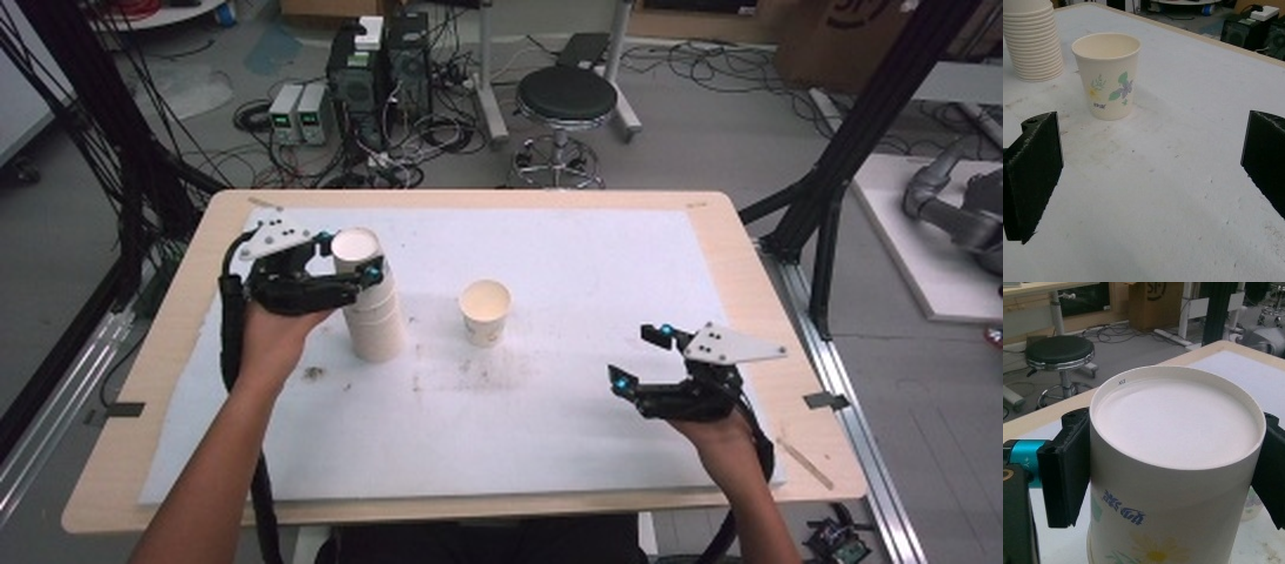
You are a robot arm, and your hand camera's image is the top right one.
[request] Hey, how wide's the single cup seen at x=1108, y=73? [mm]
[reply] 58 mm
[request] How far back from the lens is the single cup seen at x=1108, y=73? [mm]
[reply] 255 mm
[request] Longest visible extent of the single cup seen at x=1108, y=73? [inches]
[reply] 3.8 in
